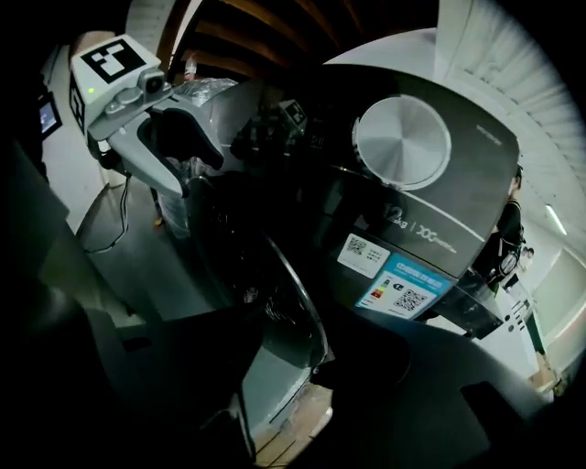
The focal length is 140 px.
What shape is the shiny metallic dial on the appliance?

Round

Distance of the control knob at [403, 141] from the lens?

about 64 mm

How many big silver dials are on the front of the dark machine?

There is one big silver dial.

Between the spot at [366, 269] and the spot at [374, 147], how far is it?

about 103 mm

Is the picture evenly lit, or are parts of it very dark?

It's unevenly lit, with the edges and much of the lower part very dark.

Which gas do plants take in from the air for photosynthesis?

Carbon dioxide

